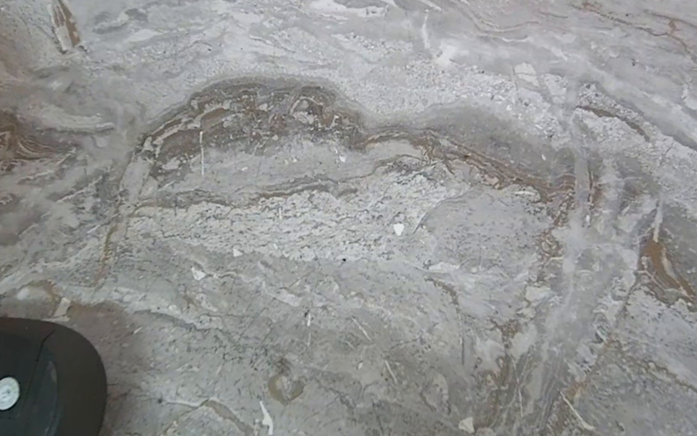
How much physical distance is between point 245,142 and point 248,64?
5.2 cm

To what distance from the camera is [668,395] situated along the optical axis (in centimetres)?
23.3

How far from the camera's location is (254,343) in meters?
0.243

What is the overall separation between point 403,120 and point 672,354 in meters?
0.163

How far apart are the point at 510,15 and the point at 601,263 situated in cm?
15.8

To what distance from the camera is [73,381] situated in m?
0.203

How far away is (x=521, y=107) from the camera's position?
305 mm

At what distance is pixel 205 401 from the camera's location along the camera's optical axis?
23.2cm

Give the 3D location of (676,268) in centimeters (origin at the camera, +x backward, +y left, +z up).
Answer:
(-26.1, -15.4, -2.2)

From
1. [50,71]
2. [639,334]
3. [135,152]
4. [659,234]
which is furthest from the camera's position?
[50,71]

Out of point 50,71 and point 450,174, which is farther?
point 50,71

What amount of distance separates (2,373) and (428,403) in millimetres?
160

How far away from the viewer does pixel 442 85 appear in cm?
31.3

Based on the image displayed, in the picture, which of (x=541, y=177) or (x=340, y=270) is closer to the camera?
(x=340, y=270)

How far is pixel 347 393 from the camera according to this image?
0.233m

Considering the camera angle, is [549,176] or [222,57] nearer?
[549,176]

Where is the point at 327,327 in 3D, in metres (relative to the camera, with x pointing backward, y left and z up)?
(-0.247, 0.010, -0.044)

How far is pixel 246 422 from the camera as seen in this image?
22.8 centimetres

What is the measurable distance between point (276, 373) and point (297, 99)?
0.140 metres

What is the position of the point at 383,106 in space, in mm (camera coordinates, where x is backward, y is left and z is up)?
(-305, -19, 58)

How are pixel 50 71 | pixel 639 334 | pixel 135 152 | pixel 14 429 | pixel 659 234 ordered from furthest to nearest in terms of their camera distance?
pixel 50 71 → pixel 135 152 → pixel 659 234 → pixel 639 334 → pixel 14 429

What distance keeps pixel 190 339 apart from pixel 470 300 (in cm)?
12.4

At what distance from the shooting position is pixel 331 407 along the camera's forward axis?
0.231m
